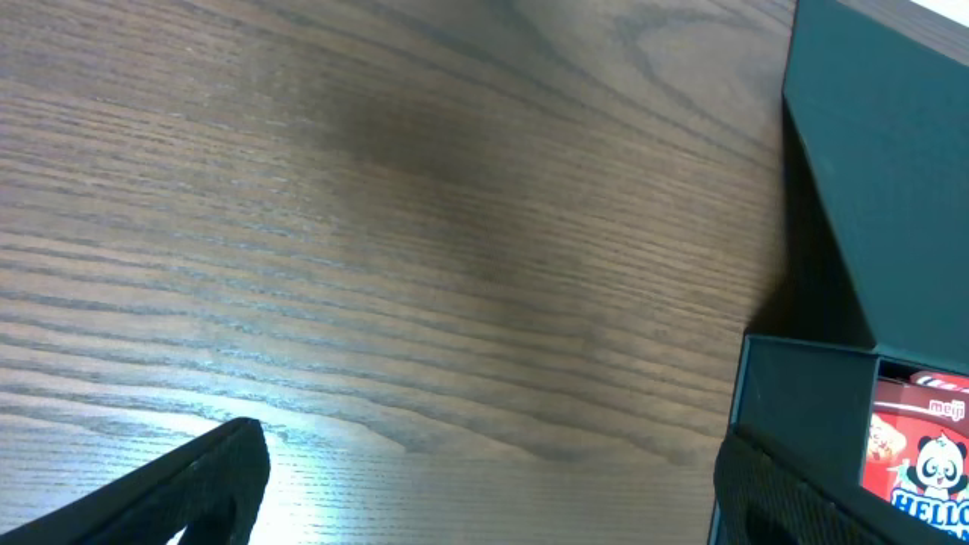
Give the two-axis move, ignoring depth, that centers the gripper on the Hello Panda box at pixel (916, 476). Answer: right by 21.2 cm; down by 12.4 cm
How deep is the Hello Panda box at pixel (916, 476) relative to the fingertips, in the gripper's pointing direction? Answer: about 10.1 cm
